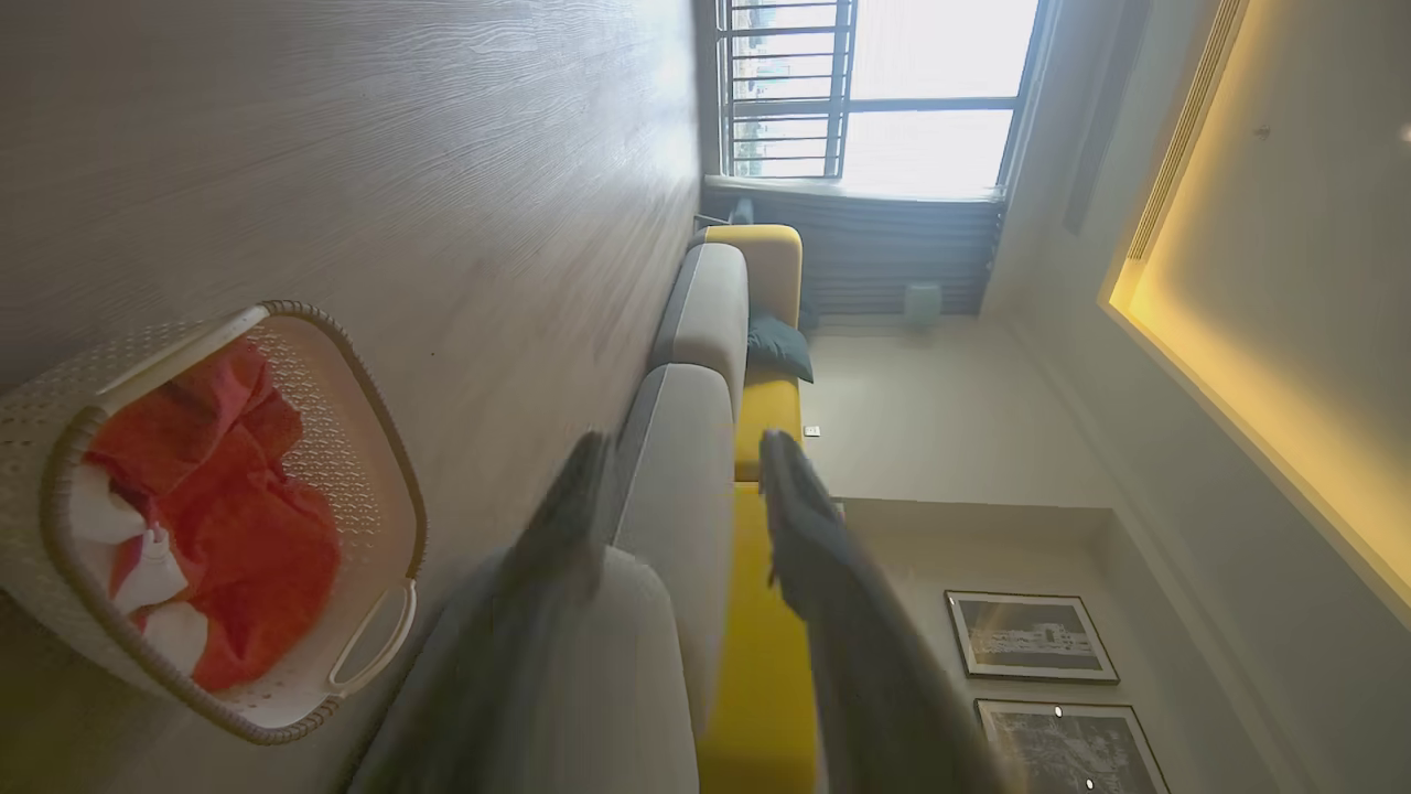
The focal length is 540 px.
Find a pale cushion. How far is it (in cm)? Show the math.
Position in the image: (702, 329)
Opposite edges: (661, 323), (745, 333)
Size in pixels = √((745 - 661)² + (333 - 323)²) = 85 px
Real size ≈ 36.3 cm
Depth = focal length · real size / size in pixels = 540 · 36.3 / 85 = 230.6 cm
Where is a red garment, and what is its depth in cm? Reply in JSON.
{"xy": [193, 444], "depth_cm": 32.6}
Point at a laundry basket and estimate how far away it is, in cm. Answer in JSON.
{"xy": [345, 459], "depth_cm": 49.4}
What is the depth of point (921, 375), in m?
3.51
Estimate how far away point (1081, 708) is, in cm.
232.2
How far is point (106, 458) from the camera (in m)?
0.30
